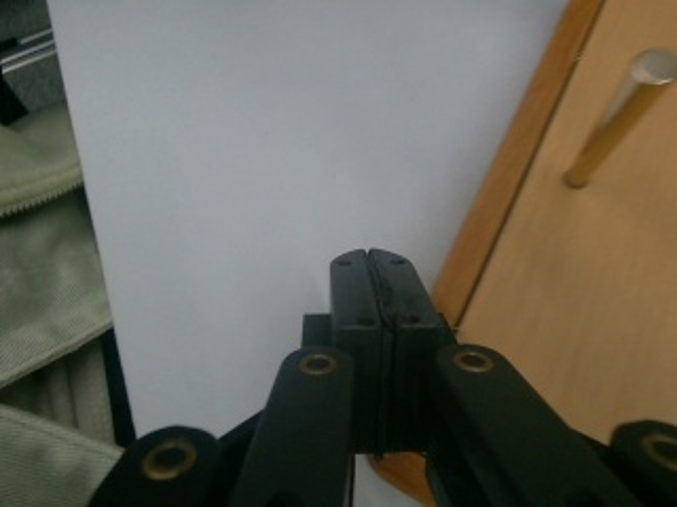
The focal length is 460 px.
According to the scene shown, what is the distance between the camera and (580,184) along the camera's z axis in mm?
140

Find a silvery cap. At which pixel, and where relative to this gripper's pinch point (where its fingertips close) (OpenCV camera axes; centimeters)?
[616, 119], offset (6.0, -3.8, -0.3)

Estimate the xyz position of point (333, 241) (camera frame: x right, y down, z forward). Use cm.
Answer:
(-0.2, -0.4, 14.3)

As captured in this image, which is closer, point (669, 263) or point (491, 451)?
point (491, 451)

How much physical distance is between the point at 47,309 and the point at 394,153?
5.21 inches

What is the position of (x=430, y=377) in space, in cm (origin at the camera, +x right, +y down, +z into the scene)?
(1.4, 1.9, 7.0)

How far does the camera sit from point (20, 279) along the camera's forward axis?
0.158 m

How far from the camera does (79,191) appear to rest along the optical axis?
0.635 ft

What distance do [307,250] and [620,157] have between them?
0.101m

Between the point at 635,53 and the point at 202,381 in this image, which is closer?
the point at 202,381

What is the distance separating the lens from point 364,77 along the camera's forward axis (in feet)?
0.532

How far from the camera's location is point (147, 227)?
151mm

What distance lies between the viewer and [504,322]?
0.130 metres

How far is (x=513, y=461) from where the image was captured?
49 millimetres

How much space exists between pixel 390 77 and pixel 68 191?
0.459ft

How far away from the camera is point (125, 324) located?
0.460 ft

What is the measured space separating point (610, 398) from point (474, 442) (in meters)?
0.088

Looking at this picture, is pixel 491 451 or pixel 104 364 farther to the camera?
pixel 104 364
